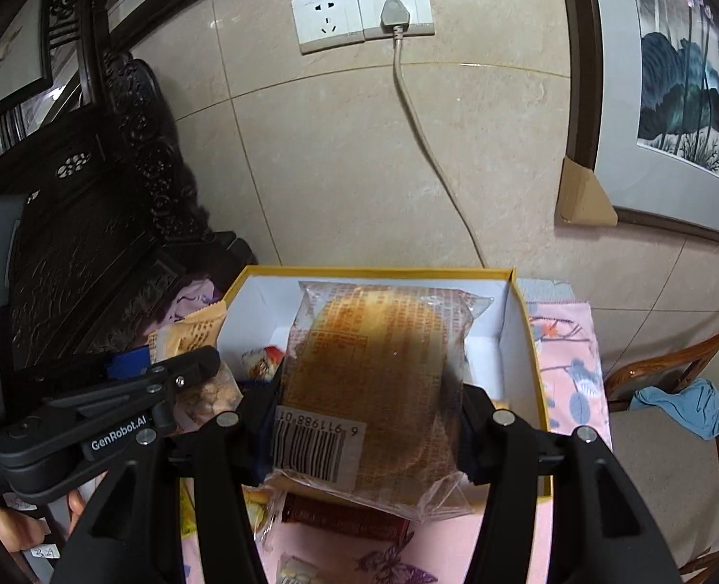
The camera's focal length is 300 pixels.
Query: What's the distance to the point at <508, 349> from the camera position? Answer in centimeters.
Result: about 30.1 cm
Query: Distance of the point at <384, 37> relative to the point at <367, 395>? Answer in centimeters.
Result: about 37.4 cm
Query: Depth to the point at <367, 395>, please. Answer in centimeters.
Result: about 8.6 cm
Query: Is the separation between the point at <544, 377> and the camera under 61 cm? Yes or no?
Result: yes
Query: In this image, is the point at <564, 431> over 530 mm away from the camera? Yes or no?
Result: no
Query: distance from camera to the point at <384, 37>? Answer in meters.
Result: about 0.255 m
